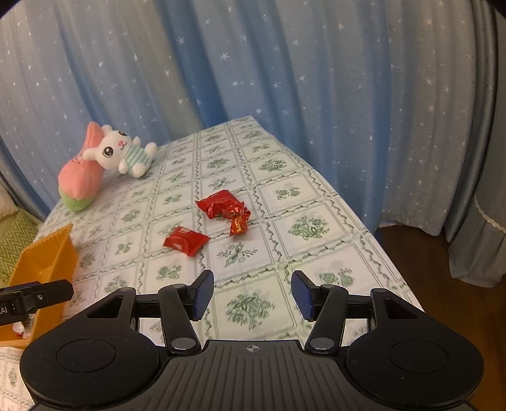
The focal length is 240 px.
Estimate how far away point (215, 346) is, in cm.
5.6
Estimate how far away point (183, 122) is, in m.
0.707
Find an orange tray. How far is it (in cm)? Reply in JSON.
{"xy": [50, 259], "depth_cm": 39.0}
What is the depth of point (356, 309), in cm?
8.2
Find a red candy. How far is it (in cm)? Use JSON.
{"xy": [185, 240], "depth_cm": 32.6}
